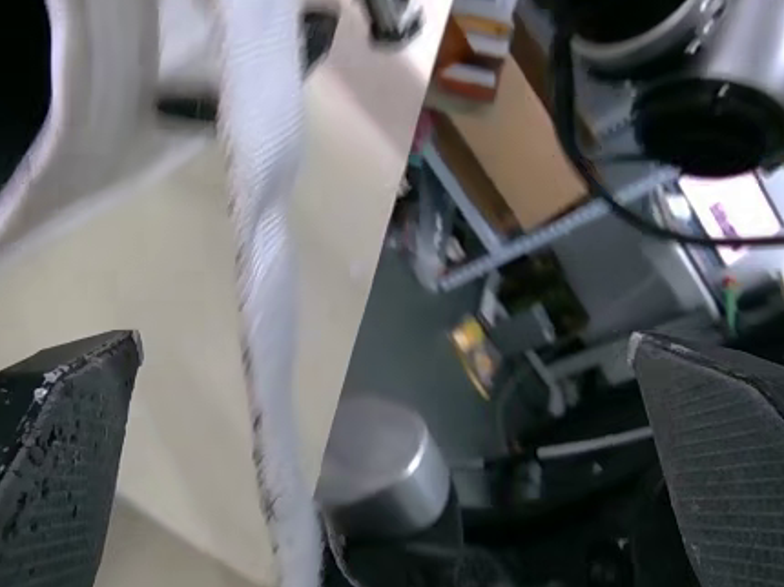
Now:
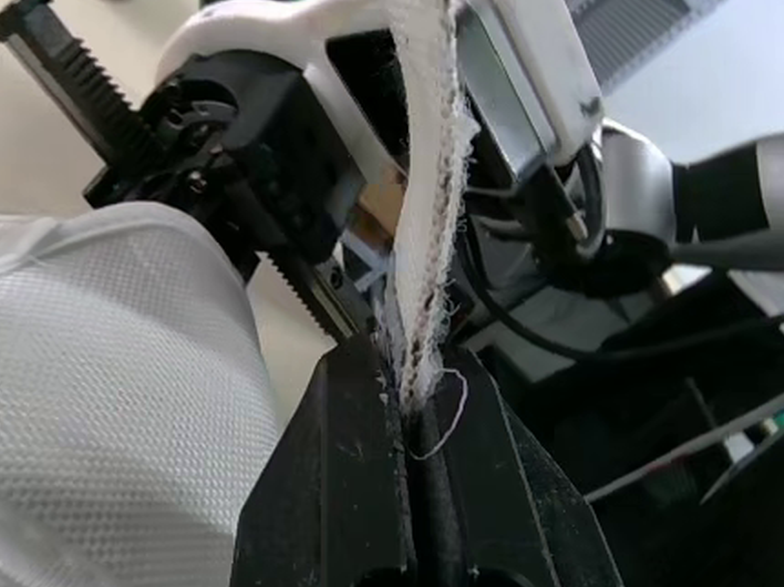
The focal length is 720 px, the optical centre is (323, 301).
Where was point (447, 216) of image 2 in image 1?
moved
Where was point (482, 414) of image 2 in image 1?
on the gripper
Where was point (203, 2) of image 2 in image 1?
out of view
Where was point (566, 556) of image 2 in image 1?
on the gripper
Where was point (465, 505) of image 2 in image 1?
on the gripper
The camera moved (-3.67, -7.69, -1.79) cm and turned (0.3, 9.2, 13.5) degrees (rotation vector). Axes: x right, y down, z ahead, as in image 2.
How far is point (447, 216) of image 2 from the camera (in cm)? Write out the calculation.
Match in image 1: it moved, so can't triangulate
Depth by eye ≈ 7.2 cm
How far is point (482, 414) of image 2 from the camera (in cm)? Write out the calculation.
Match in image 1: it moves with the camera, so can't triangulate
Depth by eye ≈ 7.1 cm
